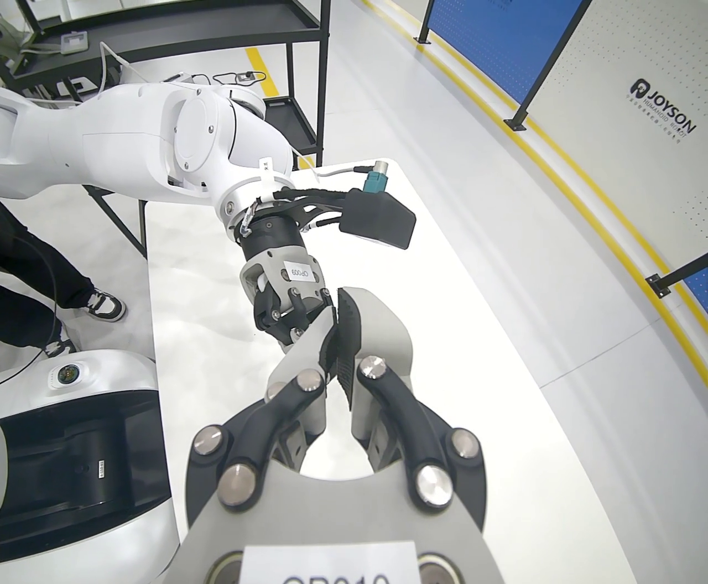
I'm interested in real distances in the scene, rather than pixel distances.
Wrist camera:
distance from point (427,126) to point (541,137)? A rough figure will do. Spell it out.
seventy-three centimetres

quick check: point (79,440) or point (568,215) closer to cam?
point (79,440)

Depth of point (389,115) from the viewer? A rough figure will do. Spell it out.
one hundred sixty-five centimetres

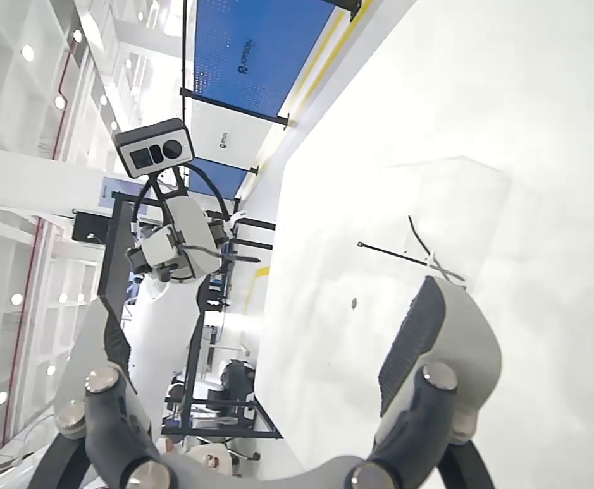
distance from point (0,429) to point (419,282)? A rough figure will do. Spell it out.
five hundred eight centimetres

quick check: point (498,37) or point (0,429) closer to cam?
point (498,37)

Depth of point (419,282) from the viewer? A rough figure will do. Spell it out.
twenty-eight centimetres

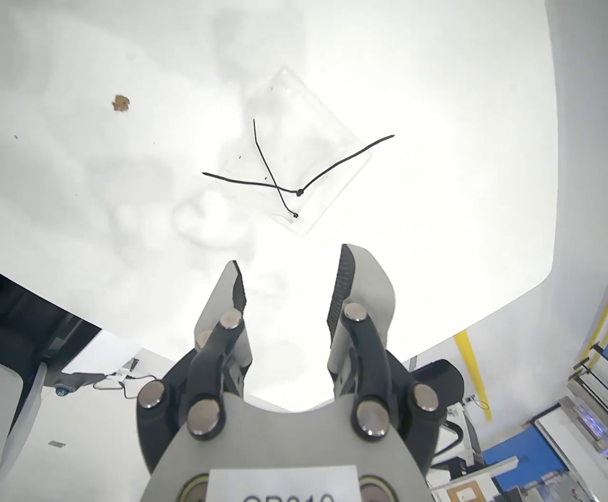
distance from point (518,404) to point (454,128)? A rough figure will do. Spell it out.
four hundred seventy-four centimetres

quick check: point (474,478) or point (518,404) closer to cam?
point (474,478)

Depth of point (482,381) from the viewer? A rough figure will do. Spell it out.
two hundred thirty centimetres

